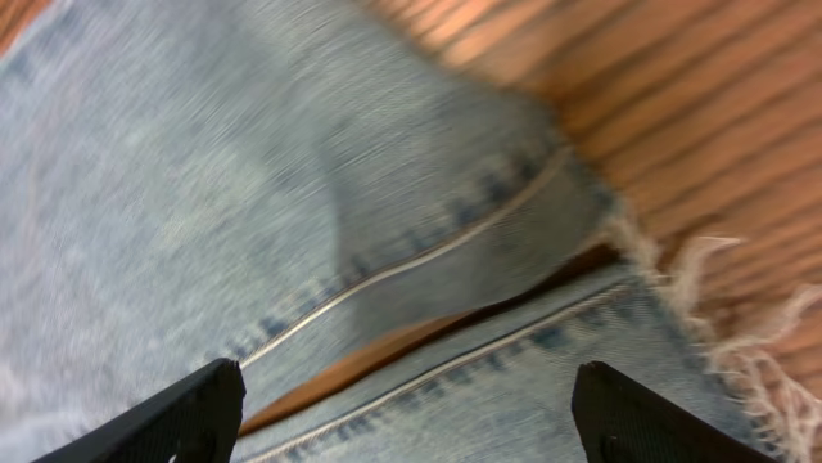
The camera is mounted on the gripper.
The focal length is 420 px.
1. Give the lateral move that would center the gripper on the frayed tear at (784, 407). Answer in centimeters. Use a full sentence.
The arm's lateral step to align the jaws with the frayed tear at (784, 407) is 11.6 centimeters to the right.
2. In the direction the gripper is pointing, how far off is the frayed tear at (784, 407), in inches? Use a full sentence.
Along the tool axis, the frayed tear at (784, 407) sits beyond the tool tip by 0.9 inches.
